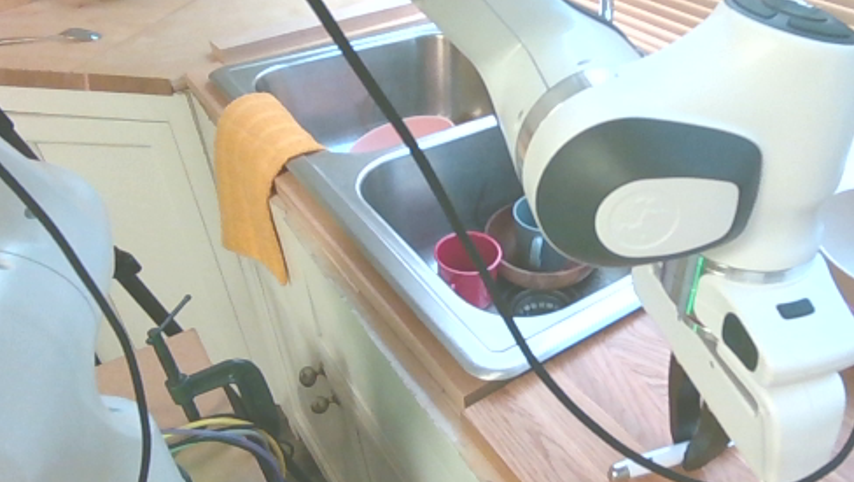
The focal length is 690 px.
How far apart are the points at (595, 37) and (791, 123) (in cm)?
11.8
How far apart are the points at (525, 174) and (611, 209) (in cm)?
5.1
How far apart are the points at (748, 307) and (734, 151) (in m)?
0.100
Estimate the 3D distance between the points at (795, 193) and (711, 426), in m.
0.194
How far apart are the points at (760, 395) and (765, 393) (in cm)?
0.4
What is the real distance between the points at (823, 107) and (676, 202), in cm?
8.2
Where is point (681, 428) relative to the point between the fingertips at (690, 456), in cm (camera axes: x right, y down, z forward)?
-0.7, -2.2, -0.3
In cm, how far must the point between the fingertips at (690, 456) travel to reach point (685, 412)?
4.0
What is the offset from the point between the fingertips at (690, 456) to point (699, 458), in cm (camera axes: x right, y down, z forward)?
-0.4, -1.2, -4.0
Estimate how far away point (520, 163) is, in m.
0.354
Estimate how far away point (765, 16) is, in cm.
31.4
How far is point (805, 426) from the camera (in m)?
0.368
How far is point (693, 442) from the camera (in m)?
0.494
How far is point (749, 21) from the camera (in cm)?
31.5
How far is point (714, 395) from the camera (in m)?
0.437
